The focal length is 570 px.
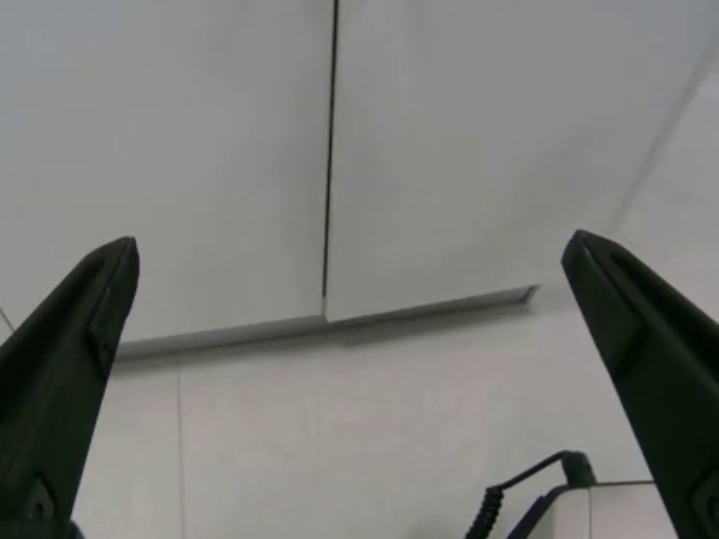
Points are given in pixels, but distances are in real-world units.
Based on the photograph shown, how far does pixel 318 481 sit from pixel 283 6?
556mm

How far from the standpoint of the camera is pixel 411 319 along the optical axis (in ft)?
3.02

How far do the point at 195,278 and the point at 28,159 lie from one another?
22.7 centimetres

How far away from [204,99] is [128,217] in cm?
15.9

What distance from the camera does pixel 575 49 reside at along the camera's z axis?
58.2cm

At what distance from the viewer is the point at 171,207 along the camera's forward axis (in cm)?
59.5

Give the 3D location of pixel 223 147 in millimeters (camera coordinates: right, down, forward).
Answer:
(-136, -121, 563)

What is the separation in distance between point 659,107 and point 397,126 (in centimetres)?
30.4

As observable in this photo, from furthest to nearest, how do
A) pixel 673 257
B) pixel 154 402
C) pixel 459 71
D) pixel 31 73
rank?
pixel 673 257
pixel 154 402
pixel 459 71
pixel 31 73

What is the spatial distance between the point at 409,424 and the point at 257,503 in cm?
23.3

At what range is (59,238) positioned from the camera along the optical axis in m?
0.58

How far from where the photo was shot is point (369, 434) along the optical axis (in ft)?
2.56

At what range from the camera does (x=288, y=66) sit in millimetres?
525

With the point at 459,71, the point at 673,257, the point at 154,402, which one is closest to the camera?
the point at 459,71

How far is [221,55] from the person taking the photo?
49.9 centimetres

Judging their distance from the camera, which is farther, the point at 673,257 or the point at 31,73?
the point at 673,257

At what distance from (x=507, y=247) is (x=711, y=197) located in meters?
0.70

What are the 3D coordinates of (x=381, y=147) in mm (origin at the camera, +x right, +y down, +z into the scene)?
(22, -128, 610)

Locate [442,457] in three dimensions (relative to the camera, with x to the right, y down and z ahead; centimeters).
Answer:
(11.0, 25.5, 77.0)

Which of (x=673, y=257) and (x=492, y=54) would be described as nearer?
(x=492, y=54)

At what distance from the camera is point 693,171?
4.209 ft

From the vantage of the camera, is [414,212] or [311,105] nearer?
[311,105]

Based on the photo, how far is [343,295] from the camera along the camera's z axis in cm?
76.9
